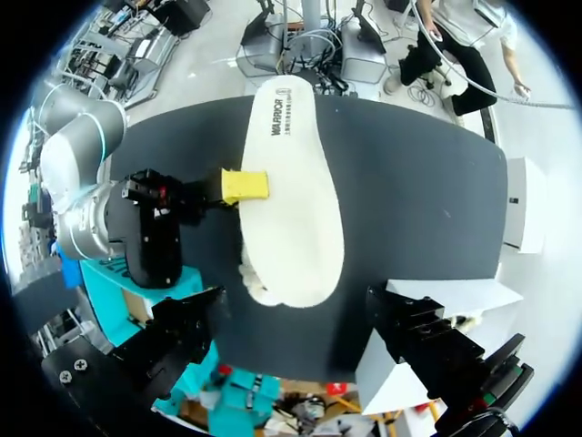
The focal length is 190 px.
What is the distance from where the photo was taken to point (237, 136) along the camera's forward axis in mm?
332

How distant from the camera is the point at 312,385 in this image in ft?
3.84

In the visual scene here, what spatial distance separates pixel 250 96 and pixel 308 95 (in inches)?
8.44

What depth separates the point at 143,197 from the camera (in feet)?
0.38

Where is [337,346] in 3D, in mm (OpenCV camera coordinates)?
(96, 284, 375)

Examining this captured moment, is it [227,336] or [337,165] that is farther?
[227,336]

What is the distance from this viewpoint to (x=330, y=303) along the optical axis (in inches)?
14.18

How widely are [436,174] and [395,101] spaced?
1.01 m

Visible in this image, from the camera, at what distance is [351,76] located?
0.82m

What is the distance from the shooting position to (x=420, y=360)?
46mm

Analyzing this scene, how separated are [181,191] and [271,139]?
9.6 cm

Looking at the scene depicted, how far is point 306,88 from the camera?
17.6 centimetres

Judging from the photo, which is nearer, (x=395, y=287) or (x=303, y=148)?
(x=303, y=148)

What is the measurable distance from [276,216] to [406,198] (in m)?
0.28

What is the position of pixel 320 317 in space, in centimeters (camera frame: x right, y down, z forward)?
(5.0, 19.5, 36.7)

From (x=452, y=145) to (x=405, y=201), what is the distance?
18.9cm

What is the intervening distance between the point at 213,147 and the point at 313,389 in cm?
177.0

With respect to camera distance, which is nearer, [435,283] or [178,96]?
[435,283]

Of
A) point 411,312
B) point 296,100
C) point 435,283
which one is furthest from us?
point 435,283

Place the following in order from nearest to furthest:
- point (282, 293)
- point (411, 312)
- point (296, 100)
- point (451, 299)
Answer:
1. point (411, 312)
2. point (282, 293)
3. point (296, 100)
4. point (451, 299)

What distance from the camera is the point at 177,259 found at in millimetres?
163

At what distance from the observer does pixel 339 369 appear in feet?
1.26

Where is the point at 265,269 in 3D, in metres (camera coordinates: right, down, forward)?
(-0.026, 0.037, 0.152)
